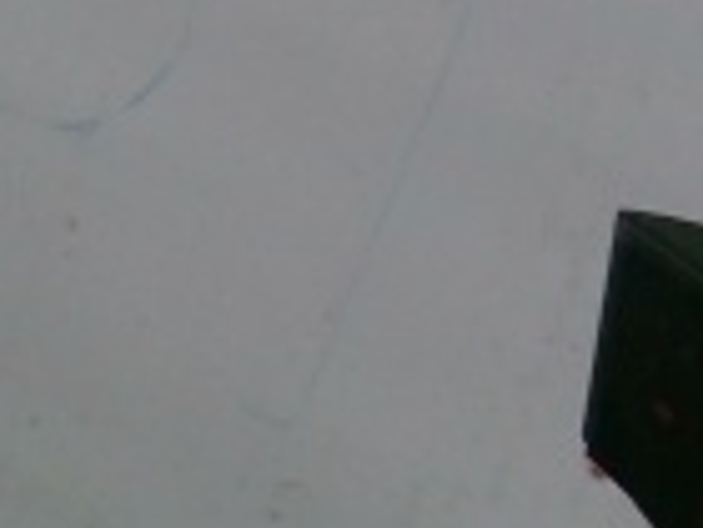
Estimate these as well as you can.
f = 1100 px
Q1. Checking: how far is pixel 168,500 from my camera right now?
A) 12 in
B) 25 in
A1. A) 12 in

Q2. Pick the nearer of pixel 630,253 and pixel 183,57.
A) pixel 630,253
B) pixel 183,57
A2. A) pixel 630,253

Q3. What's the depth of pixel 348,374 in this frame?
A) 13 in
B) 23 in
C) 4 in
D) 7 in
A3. A) 13 in

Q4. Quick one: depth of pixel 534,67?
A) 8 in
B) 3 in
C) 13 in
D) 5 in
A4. C) 13 in

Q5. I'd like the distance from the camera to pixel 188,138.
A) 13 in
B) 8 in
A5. A) 13 in

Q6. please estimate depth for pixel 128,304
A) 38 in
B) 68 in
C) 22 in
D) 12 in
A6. D) 12 in

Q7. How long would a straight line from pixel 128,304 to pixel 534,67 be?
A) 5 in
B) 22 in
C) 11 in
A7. A) 5 in

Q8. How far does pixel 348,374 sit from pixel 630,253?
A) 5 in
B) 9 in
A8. B) 9 in

